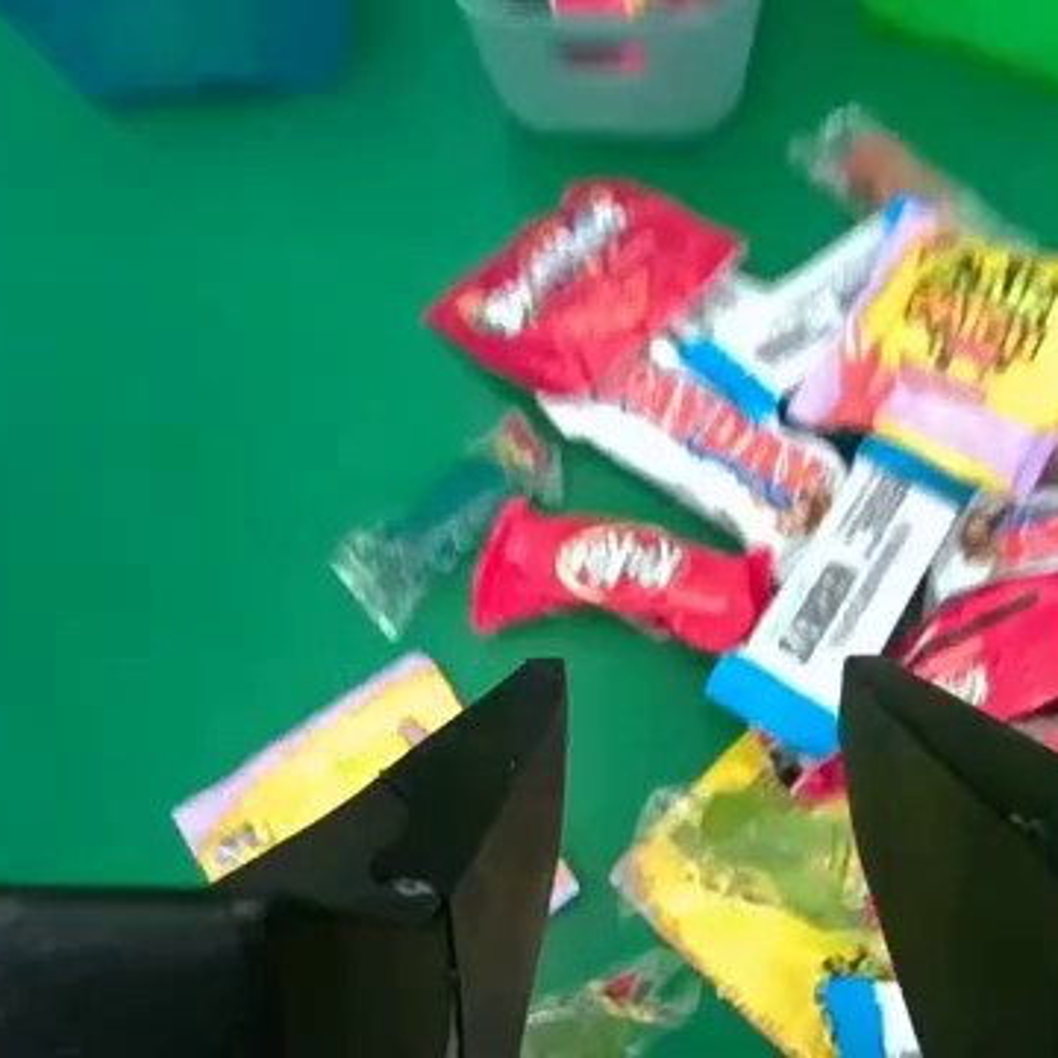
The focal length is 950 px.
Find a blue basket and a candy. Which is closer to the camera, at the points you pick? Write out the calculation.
Blue basket: at (145, 48), depth ≈ 35.2 cm
Candy: at (562, 562), depth ≈ 25.9 cm
Compare the depths: 25.9 < 35.2
Closer to the camera: candy
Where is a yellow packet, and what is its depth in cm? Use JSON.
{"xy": [765, 944], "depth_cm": 22.3}
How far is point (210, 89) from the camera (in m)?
0.371
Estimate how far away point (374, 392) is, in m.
0.308
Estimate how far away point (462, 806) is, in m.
0.070
